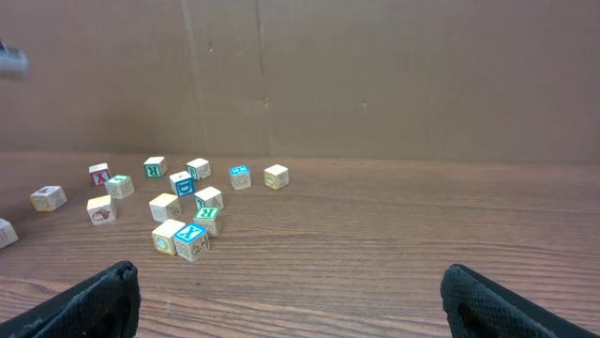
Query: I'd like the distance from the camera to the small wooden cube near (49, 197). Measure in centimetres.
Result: Maybe 48.1 centimetres.
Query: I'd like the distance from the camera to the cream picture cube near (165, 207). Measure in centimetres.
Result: Maybe 43.4 centimetres.
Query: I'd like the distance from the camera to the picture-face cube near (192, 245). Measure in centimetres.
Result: Maybe 36.2 centimetres.
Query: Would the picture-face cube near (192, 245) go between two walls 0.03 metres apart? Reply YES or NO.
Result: NO
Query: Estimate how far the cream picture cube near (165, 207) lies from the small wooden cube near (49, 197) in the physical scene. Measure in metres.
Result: About 0.214 metres.
